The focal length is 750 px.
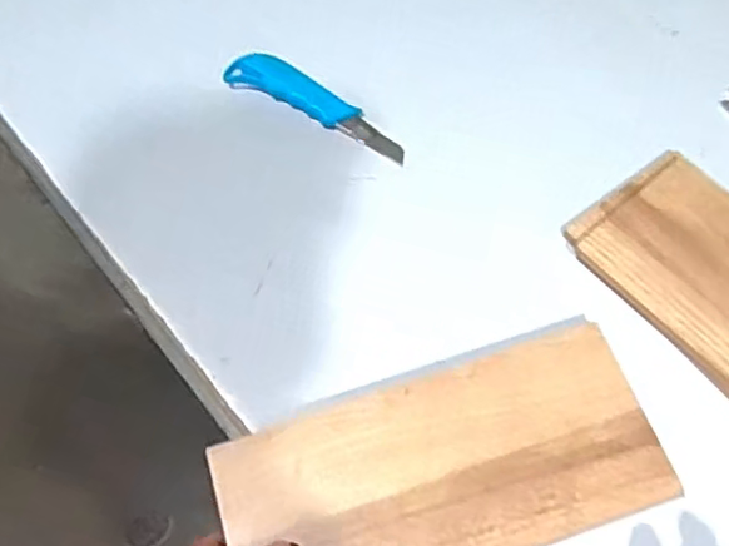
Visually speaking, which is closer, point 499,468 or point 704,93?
point 499,468

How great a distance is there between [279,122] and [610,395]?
36.5cm

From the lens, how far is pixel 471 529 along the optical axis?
50.4cm

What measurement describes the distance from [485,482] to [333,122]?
33.9cm

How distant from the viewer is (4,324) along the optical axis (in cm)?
170.2

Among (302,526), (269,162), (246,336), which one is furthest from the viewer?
(269,162)

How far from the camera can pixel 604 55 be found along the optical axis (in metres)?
0.758

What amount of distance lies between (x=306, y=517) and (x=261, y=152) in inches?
12.55

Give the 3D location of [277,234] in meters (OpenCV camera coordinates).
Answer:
(-0.074, -0.032, 0.638)

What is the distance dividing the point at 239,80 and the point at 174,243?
0.568 ft

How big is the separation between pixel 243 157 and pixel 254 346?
179 millimetres

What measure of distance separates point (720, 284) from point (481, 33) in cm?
36.8

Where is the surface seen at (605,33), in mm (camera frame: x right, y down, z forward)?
(246, -245, 761)

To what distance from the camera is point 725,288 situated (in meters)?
0.576

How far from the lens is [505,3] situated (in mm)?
794

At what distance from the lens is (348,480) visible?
52.1cm

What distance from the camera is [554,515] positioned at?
1.657 feet

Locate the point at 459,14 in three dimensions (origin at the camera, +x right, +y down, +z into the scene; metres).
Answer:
(0.101, -0.276, 0.795)

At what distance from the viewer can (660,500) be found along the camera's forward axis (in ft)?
1.673

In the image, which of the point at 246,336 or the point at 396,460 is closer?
the point at 396,460

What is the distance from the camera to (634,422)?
529mm

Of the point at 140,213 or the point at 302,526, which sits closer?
the point at 302,526

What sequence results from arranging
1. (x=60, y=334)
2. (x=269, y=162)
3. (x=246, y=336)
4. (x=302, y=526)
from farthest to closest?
(x=60, y=334), (x=269, y=162), (x=246, y=336), (x=302, y=526)
